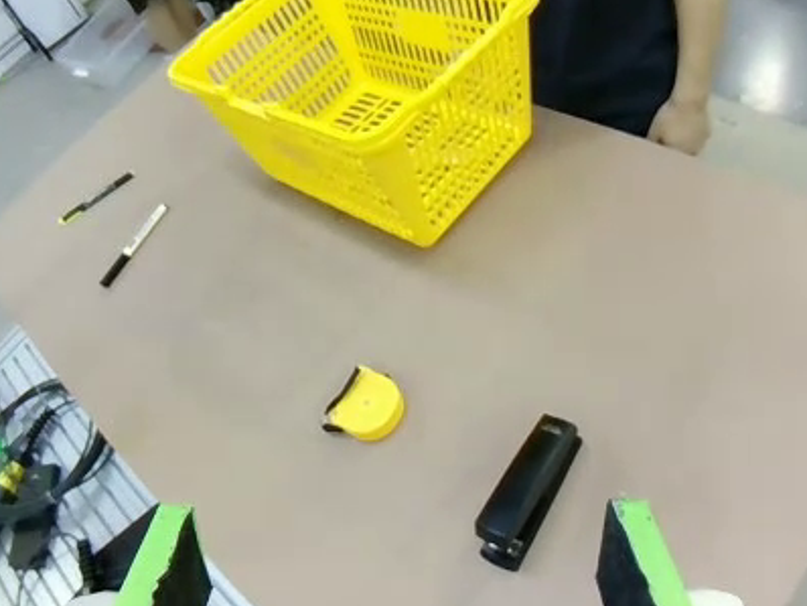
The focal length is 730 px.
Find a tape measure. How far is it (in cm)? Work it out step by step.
Pixel: (365, 404)
Endpoints: (353, 436), (385, 373)
Apparent size = √((385 − 353)² + (436 − 373)²) = 71 px
Actual size ≈ 6.2 cm
Depth = focal length × actual size / apparent size = 730 × 6.2 / 71 = 63.7 cm
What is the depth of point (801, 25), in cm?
208.8
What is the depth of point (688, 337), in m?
0.59
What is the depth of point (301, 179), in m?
0.80
